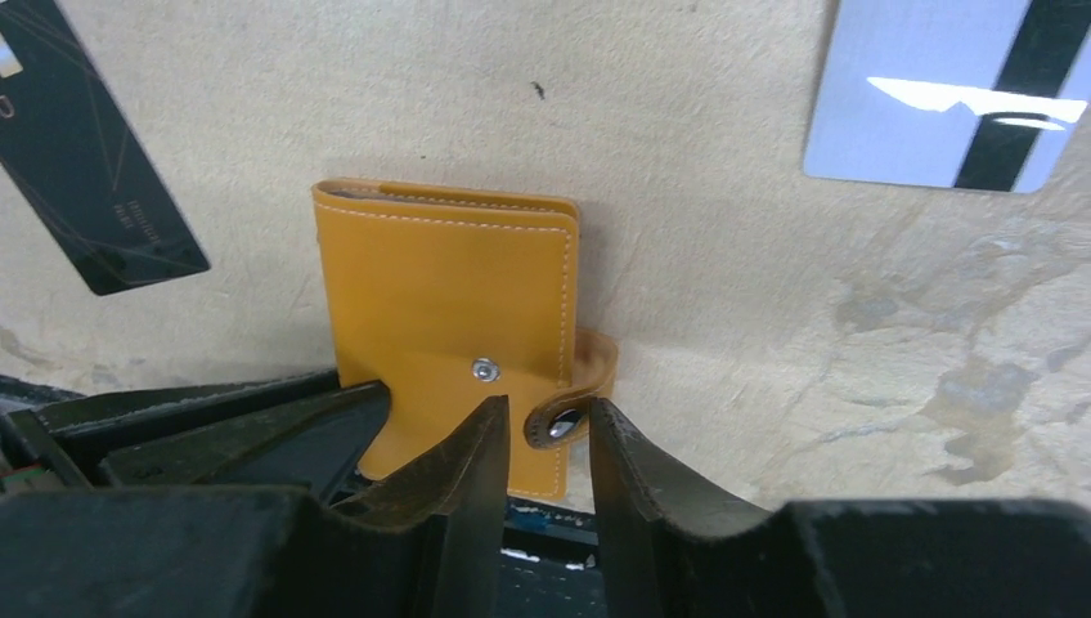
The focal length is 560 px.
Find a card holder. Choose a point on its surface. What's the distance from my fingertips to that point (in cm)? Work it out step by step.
Where the fingertips would meet: at (548, 415), depth ≈ 14.8 cm
Card holder: at (448, 260), depth ≈ 15.0 cm
Ahead = object depth − fingertip depth = 15.0 − 14.8 = 0.2 cm
Right of the fingertips ≈ -2.7 cm
Down from the fingertips ≈ -4.1 cm
Distance = √(ahead² + right² + down²) = √(0.2² + (-2.7)² + (-4.1)²) = 4.9 cm
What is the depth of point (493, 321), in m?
0.159
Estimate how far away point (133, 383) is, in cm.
21.8
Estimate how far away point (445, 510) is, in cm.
7.2
